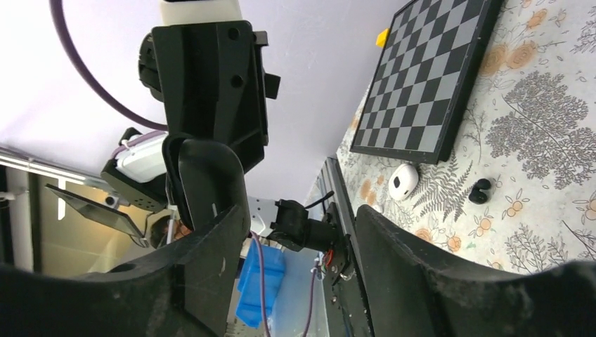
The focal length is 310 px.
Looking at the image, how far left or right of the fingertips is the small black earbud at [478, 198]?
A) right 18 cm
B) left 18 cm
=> A)
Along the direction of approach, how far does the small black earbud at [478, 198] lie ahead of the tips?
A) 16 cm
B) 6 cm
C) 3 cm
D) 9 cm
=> D)
